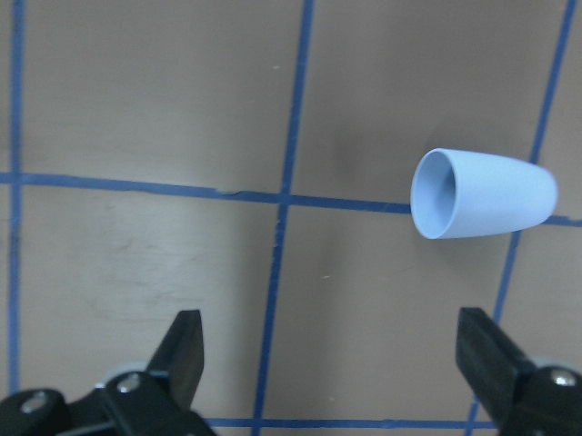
What is the distance between the camera and point column 488, row 123? Answer in centimetres. Round it.
=> 41
depth from camera for point column 265, row 109
Answer in centimetres. Round it.
=> 38
Point column 522, row 40 and point column 442, row 386: which of them is farther from the lens?
=> point column 442, row 386
Distance of point column 321, row 247 from the lens? Answer in centimetres. Round it.
=> 42
Estimate the true distance between point column 265, row 109 and point column 424, row 83. Answer in centimetres. Round it.
=> 15
I want to know how far point column 164, row 289 is from the camera. Answer in centimetres. Round it.
=> 41
distance camera point column 424, row 83
Answer in centimetres. Round it.
=> 39
